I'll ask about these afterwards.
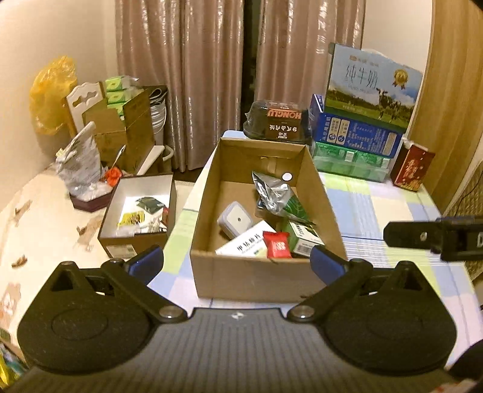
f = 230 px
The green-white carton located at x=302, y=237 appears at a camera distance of 13.8 inches.
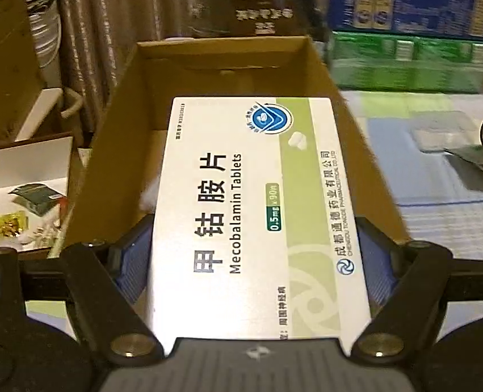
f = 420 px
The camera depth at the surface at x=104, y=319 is 2.8 inches.
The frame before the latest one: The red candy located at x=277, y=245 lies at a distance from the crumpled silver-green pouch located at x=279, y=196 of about 4.4 inches.
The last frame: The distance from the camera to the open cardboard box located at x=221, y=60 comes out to 19.2 inches.
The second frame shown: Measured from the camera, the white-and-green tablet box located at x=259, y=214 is 5.6 inches away.
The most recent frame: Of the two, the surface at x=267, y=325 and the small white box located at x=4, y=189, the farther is the small white box located at x=4, y=189.
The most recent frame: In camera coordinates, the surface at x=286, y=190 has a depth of 5.8 inches.
